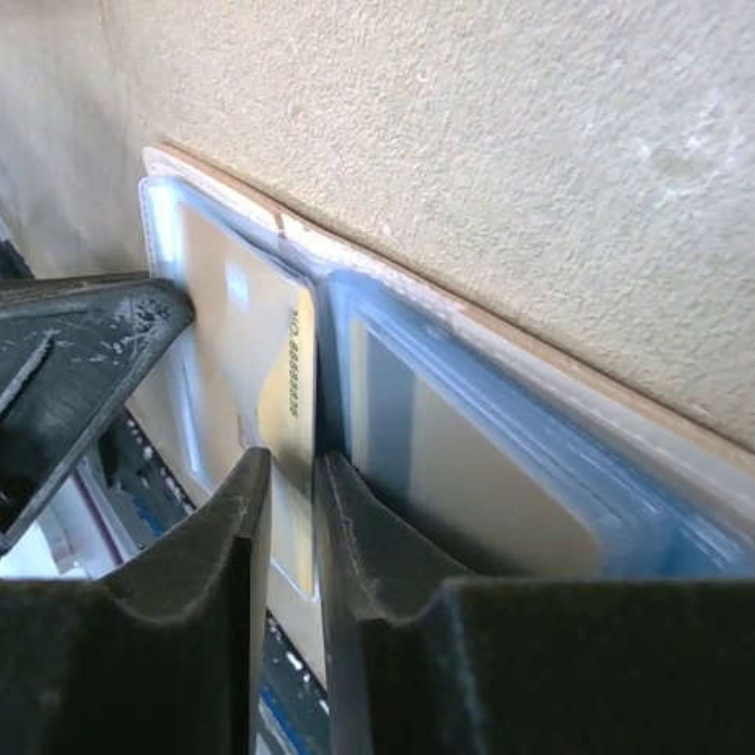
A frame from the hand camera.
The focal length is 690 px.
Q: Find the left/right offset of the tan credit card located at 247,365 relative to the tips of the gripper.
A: Something like 0.4 inches left.
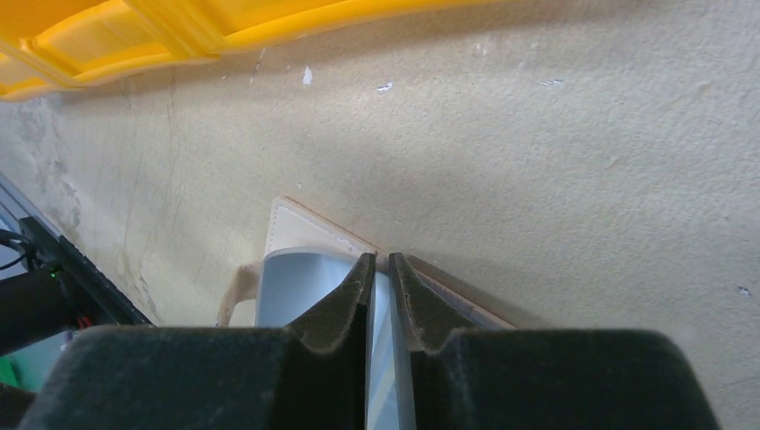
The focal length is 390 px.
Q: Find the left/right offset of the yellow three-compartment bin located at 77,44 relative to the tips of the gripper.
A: Something like 5.1 inches left.
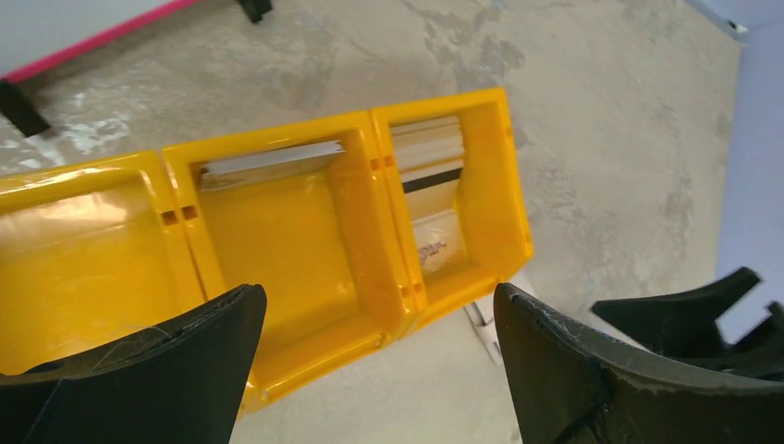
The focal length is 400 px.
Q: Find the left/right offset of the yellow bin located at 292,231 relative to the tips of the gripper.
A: Something like 2.9 inches left.
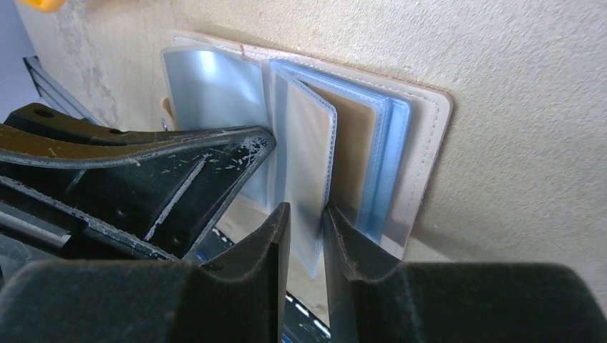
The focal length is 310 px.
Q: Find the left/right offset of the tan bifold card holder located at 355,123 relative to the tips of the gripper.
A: Something like 0.8 inches right.
